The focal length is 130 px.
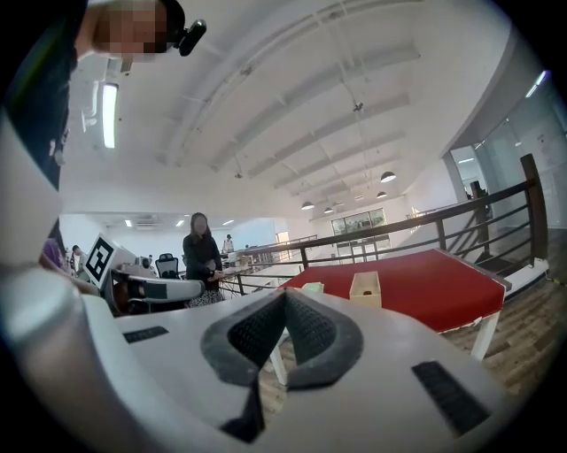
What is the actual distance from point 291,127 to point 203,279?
3820 mm

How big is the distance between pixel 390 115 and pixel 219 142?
4.759 meters

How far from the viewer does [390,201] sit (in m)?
5.677

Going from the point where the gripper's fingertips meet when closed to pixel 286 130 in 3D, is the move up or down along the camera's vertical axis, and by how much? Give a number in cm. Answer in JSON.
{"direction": "up", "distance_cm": 253.0}

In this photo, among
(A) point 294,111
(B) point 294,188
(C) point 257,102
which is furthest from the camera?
(B) point 294,188

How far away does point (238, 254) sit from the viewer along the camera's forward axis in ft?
6.691

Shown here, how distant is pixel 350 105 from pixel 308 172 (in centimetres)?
304.6

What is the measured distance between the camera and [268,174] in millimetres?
5277

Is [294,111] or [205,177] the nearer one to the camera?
[294,111]

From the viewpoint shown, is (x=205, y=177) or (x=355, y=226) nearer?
(x=205, y=177)

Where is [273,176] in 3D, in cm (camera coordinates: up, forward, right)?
(194.5, 551.7, -47.1)

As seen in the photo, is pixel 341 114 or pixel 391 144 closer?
pixel 341 114

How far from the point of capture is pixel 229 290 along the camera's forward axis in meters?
2.496

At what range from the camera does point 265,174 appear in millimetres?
5227

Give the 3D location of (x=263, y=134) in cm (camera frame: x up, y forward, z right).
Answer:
(231.1, 310.6, -54.5)

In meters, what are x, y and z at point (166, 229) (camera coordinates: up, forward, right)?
(-0.295, 4.041, -4.406)

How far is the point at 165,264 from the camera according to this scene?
227.6cm

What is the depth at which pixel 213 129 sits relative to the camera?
2.427 m

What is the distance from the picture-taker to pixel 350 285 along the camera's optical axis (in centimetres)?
68.8

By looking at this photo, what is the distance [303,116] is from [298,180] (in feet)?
10.794

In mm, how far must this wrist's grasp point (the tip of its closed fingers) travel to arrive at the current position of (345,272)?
1001

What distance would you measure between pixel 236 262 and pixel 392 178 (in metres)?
4.995

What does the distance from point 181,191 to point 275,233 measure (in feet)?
13.693

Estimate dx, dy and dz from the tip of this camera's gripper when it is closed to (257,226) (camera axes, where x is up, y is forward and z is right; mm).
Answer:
(-138, 5769, -1200)

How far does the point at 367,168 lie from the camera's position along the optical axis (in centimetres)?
523.7

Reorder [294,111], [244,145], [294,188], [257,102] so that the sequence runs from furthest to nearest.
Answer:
[294,188], [244,145], [294,111], [257,102]

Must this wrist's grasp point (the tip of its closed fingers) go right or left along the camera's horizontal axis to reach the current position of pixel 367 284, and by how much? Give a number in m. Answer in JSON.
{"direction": "right", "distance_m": 0.449}
